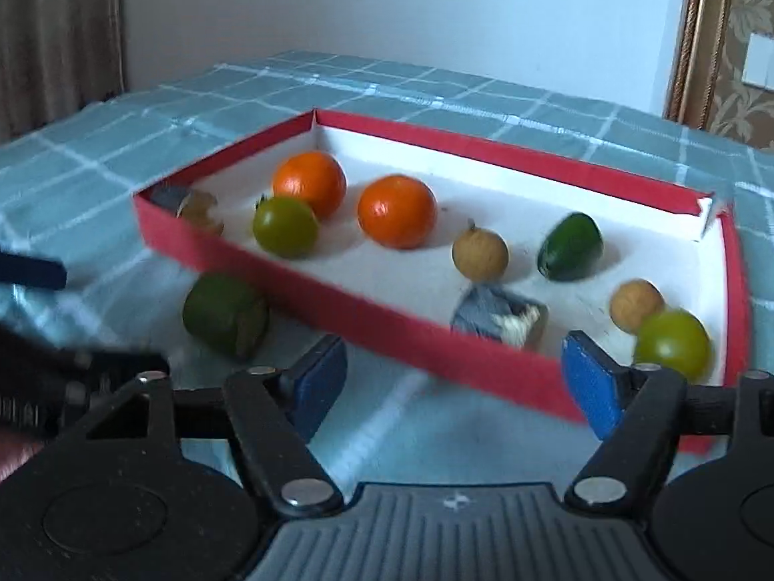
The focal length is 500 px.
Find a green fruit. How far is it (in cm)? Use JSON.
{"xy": [570, 246], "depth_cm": 25.2}
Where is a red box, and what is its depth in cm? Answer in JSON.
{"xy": [353, 308], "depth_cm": 18.8}
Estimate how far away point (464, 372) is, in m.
0.182
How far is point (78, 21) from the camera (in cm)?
82.3
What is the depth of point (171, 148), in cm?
38.3
